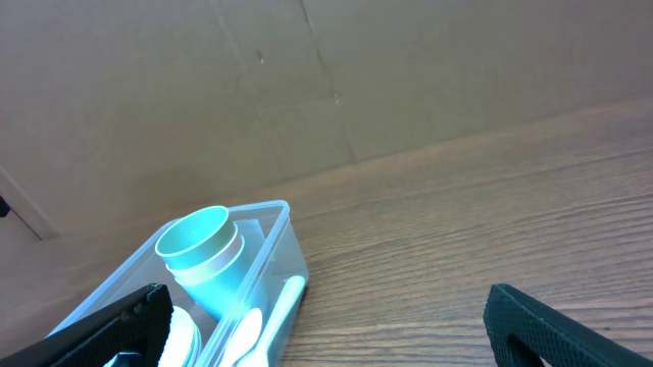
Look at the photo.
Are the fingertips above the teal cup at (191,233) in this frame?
No.
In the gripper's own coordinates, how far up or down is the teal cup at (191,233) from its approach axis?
The up/down move of the end effector in its own frame that lines it up with the teal cup at (191,233) is 12.0 cm down.
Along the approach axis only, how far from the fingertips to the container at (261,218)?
About 25.3 cm.
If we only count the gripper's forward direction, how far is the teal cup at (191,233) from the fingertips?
21.7 cm in the pointing direction.
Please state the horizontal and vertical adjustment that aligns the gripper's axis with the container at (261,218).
The alignment correction needed for the container at (261,218) in the gripper's own frame is 7.2 cm left and 12.3 cm down.
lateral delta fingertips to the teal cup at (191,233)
13.9 cm left to line up with the teal cup at (191,233).
